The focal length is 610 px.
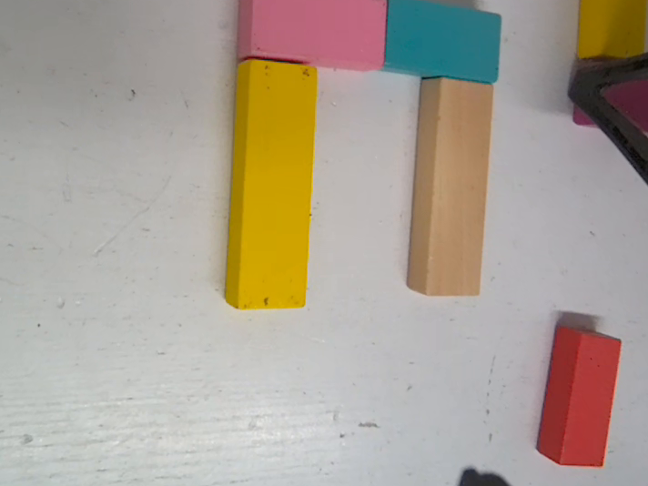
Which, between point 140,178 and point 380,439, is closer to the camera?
point 140,178

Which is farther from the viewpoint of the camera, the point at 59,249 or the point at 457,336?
the point at 457,336

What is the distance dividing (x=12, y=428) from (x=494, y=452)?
221 millimetres

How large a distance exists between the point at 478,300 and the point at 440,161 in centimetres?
7.1

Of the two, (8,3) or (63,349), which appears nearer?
(8,3)

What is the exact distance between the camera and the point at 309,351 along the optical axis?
267 mm

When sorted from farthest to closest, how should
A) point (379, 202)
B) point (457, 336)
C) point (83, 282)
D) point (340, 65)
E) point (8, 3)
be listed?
point (457, 336)
point (379, 202)
point (340, 65)
point (83, 282)
point (8, 3)

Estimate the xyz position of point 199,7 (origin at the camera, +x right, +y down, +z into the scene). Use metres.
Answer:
(-0.048, -0.085, 0.222)

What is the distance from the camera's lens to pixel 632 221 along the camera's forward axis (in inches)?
13.64

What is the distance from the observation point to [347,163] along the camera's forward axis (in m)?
0.262

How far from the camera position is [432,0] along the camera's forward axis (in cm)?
27.1

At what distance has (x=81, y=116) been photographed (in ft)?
0.682

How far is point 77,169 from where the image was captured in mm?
210

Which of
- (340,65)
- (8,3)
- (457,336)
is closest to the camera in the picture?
(8,3)

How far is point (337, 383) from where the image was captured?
0.275m

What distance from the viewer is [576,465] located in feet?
1.082

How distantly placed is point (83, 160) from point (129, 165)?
0.017m

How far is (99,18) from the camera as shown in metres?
0.206

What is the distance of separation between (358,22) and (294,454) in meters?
0.169

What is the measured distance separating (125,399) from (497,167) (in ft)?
0.630

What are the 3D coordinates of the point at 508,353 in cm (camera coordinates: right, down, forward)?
(8.6, 4.7, 31.9)

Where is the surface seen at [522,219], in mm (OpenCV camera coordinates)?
(93, -13, 312)

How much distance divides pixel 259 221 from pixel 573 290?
0.596ft
